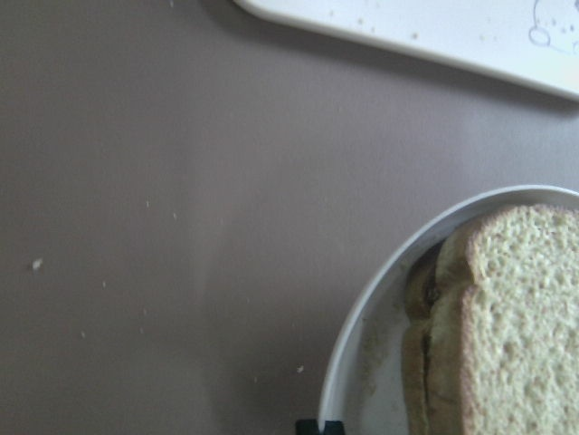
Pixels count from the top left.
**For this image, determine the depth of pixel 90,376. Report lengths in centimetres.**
About 20.0 cm from the camera.

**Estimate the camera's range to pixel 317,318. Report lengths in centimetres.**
The depth is 23.8 cm.

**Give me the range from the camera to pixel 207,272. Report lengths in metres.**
It's roughly 0.223 m from the lens.

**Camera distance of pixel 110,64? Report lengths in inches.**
Depth: 8.6 in.

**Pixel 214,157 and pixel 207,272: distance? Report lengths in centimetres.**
The distance is about 6.2 cm.

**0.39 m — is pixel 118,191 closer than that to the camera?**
Yep.

